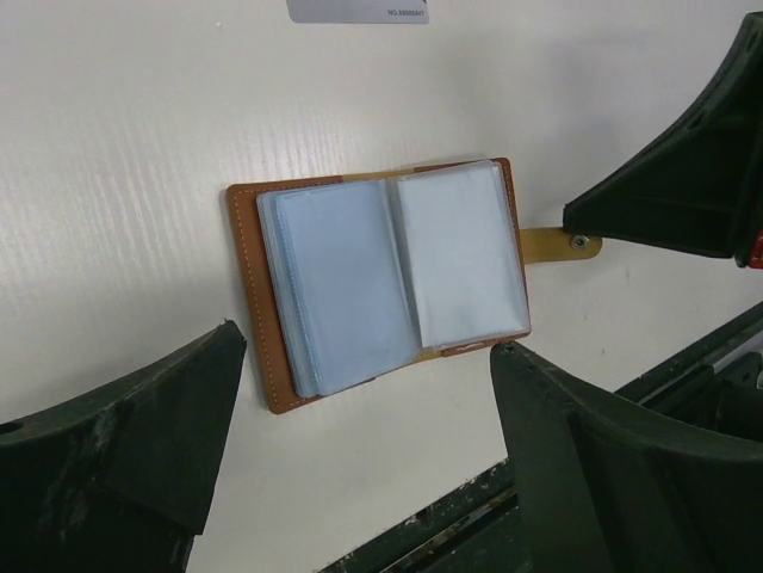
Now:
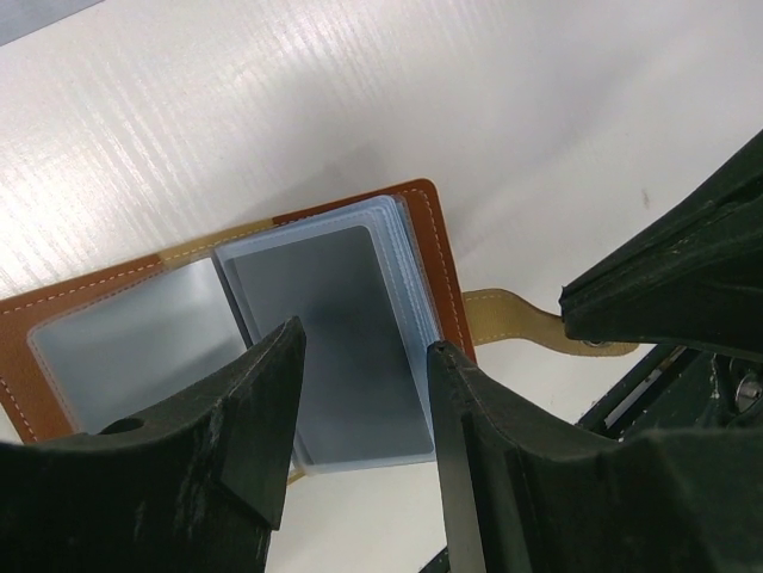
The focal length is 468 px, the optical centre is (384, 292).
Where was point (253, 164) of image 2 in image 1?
[421, 143]
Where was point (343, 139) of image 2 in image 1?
[471, 152]
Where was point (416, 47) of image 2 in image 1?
[519, 119]
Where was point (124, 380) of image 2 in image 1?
[322, 234]
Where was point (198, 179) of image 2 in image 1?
[391, 137]
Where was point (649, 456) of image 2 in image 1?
on the gripper
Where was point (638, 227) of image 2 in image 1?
[620, 292]
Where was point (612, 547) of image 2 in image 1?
on the gripper
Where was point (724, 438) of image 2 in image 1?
on the gripper
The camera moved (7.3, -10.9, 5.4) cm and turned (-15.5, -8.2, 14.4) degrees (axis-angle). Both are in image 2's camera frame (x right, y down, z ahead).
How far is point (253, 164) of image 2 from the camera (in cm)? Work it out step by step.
Same point in image 1: (421, 143)
Lens distortion: small
With the camera's turn undone = (421, 143) rotated by (15.5, 8.2, -14.4) degrees = (437, -32)
Shift in y = -32 - 164 = -196 px
Pixels from centre = -32 - 292 = -324 px
Depth = (focal length * move down - pixels from centre * move ahead) / shift = (468 * (-10.9) - (-324) * 5.4) / (-196) = (-5101.2 - (-1749.6)) / (-196) = -3351.6 / (-196) = 17.1 cm
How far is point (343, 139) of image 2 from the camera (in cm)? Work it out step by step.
Same point in image 1: (471, 152)
Lens distortion: small
With the camera's turn undone = (471, 152) rotated by (15.5, 8.2, -14.4) degrees = (497, -40)
Shift in y = -40 - 139 = -179 px
Pixels from centre = -40 - 292 = -332 px
Depth = (focal length * move down - pixels from centre * move ahead) / shift = (468 * (-10.9) - (-332) * 5.4) / (-179) = (-5101.2 - (-1792.8)) / (-179) = -3308.4 / (-179) = 18.5 cm
